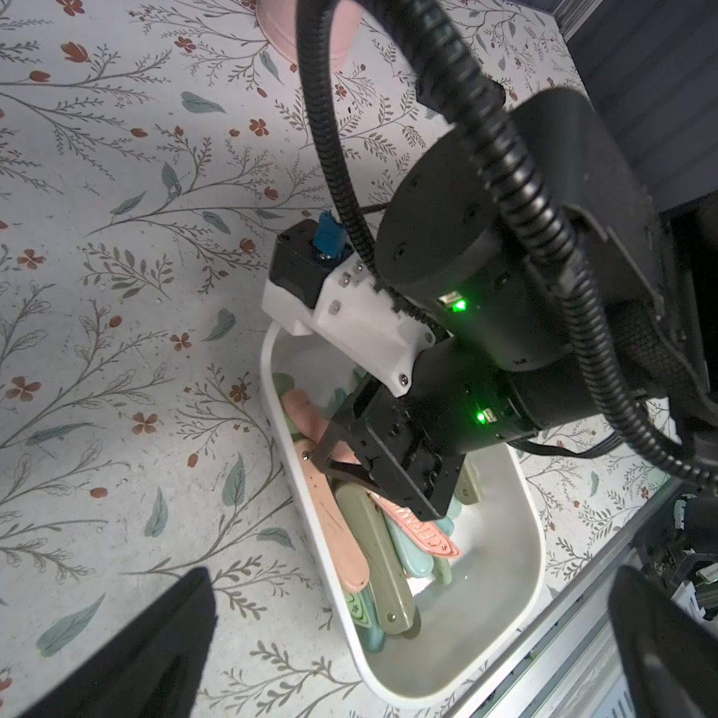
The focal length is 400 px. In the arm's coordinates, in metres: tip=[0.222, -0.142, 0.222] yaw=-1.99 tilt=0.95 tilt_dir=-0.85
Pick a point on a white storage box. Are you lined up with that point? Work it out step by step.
White storage box: at (472, 611)
Going straight down, the gripper lands at: (250, 545)
Error right in the image ≈ 0.160 m
Error up in the image ≈ -0.047 m
Image right, in the arm's axes = (cos(yaw), sin(yaw)) = (cos(-1.99), sin(-1.99)) = (-0.407, -0.913)
Image up, in the arm's axes = (-sin(yaw), cos(yaw)) = (0.913, -0.407)
Move = error right × image right + error up × image up = 0.160 × (-0.407, -0.913) + (-0.047) × (0.913, -0.407) = (-0.108, -0.127) m
New position = tip + move = (0.222, -0.142) + (-0.108, -0.127) = (0.114, -0.269) m
Length of the move = √((-0.108)² + (-0.127)²) = 0.167 m
Lined up (within 0.02 m)? 0.167 ≥ 0.02, so no
